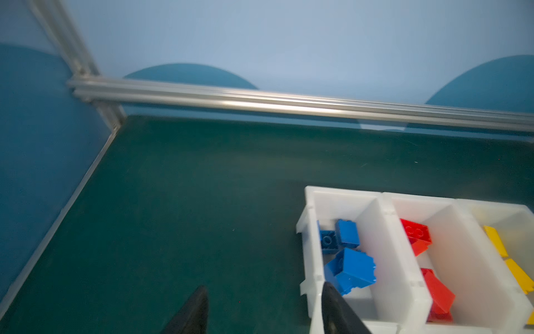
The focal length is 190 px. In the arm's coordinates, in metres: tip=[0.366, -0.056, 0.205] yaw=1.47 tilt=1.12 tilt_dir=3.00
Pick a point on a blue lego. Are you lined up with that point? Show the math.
Blue lego: at (345, 226)
Spot straight below the gripper: (250, 314)
Error right in the image ≈ 0.157 m
Error up in the image ≈ 0.111 m
Image right, in the arm's axes = (cos(yaw), sin(yaw)) = (cos(1.47), sin(1.47)) = (0.101, 0.995)
Image up, in the arm's axes = (-sin(yaw), cos(yaw)) = (-0.995, 0.101)
Move = error right × image right + error up × image up = 0.157 × (0.101, 0.995) + 0.111 × (-0.995, 0.101) = (-0.095, 0.167) m
Goal = tip + move = (0.366, -0.056) + (-0.095, 0.167) = (0.271, 0.111) m
Distance to move = √((-0.095)² + 0.167²) = 0.192 m
Lined up (within 0.02 m)? 0.192 ≥ 0.02, so no
